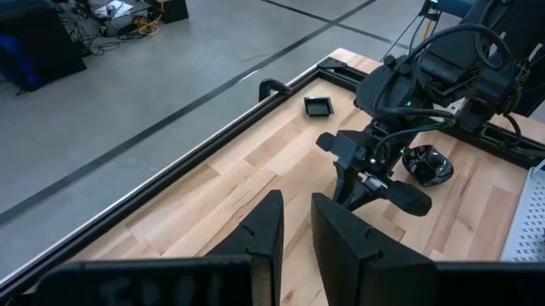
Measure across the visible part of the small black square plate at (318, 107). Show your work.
Actual size ~ 6.2 cm
Edges: (305, 107), (332, 107)
Size in the image = 332 - 305 = 27 px
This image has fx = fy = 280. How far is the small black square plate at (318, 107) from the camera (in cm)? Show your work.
Distance = focal length * actual size / size in the image = 280 * 6.2 / 27 = 64.3 cm
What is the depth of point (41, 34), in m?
2.000
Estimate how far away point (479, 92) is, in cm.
51.1
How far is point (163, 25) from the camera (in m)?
2.964
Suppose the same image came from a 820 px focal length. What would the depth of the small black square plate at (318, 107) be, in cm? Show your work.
Distance = focal length * actual size / size in the image = 820 * 6.2 / 27 = 188.3 cm
